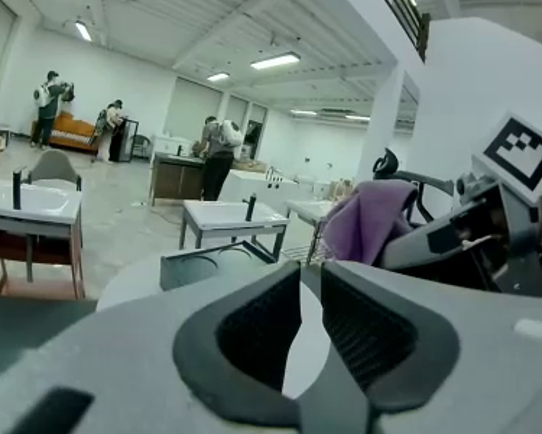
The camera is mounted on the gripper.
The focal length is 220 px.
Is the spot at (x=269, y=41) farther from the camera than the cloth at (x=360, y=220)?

yes

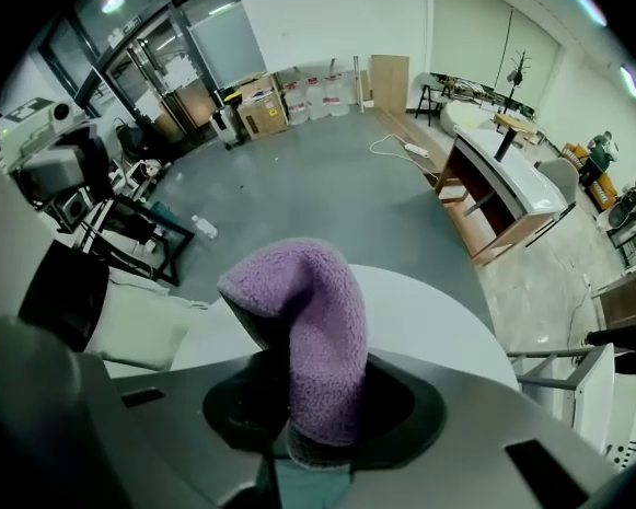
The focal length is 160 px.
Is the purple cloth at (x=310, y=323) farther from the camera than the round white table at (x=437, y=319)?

no

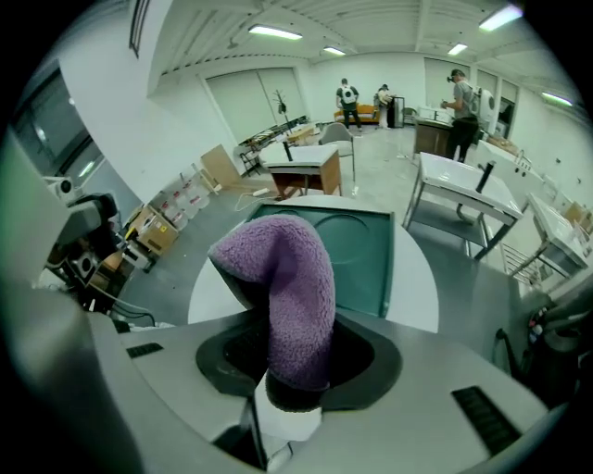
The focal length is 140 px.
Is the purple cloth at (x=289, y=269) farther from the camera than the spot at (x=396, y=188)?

no

